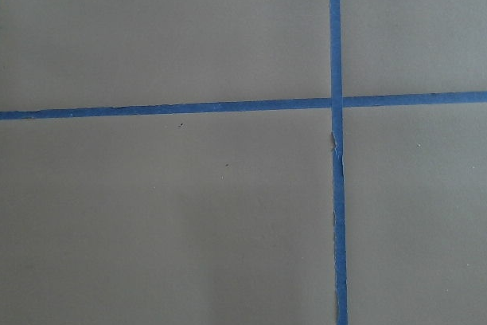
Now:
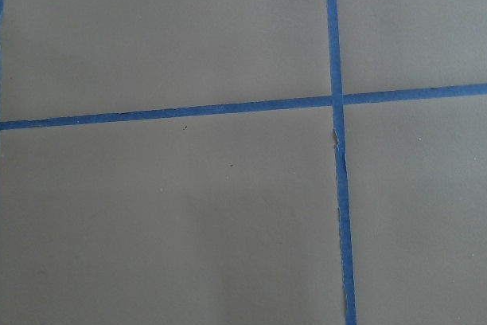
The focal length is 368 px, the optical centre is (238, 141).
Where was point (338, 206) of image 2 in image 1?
[334, 210]
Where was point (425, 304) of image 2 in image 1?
[417, 312]
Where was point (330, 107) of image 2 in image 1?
[329, 110]
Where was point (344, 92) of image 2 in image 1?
[344, 95]
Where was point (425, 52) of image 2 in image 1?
[427, 56]
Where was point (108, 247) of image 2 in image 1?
[98, 243]
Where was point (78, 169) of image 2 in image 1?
[70, 163]
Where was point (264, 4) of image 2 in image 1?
[266, 1]
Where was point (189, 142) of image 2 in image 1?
[185, 140]
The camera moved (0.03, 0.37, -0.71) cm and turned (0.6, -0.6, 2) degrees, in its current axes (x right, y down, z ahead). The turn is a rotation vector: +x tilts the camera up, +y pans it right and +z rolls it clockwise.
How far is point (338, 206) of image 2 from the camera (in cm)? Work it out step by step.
Same point in image 1: (334, 210)
Lens distortion: small
With the camera's turn undone = (334, 210) rotated by (-0.6, 0.6, -2) degrees = (341, 211)
Disparity in y = 211 - 206 = 5 px, too small to triangulate
Depth ≈ 35.8 cm
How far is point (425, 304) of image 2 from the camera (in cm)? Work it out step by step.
Same point in image 1: (417, 312)
Lens distortion: small
With the camera's turn undone = (417, 312) rotated by (-0.6, 0.6, -2) degrees = (429, 311)
Disparity in y = 311 - 304 = 7 px, too small to triangulate
Depth ≈ 33.6 cm
